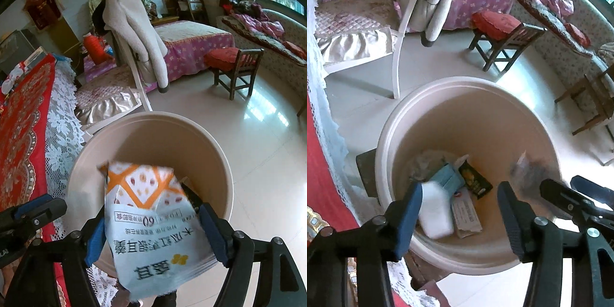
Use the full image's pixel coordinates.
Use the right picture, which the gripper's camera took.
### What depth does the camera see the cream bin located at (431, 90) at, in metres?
0.23 metres

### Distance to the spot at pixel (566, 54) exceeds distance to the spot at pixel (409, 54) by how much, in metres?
0.41 metres

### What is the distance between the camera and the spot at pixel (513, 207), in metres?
0.09 metres

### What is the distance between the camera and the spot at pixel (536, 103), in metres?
1.39 metres

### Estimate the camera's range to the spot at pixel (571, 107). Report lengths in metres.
1.61 metres

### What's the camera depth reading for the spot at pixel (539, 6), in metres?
1.44 metres

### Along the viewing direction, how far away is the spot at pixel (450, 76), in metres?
1.15 metres

